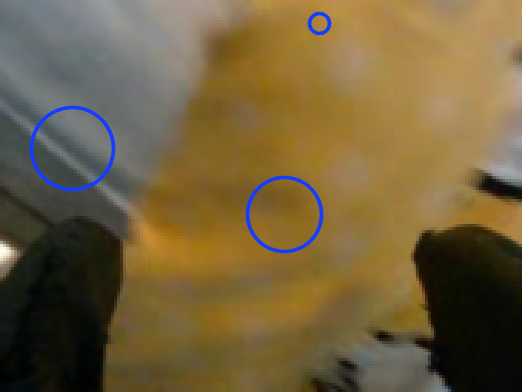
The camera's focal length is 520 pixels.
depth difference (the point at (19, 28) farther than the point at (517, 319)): 12.2 centimetres
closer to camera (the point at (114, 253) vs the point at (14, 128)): The point at (114, 253)
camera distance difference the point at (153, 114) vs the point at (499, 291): 12.5 centimetres
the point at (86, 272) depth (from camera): 8.3 centimetres
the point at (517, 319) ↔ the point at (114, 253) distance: 6.9 centimetres
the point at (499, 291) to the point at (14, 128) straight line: 24.3 centimetres
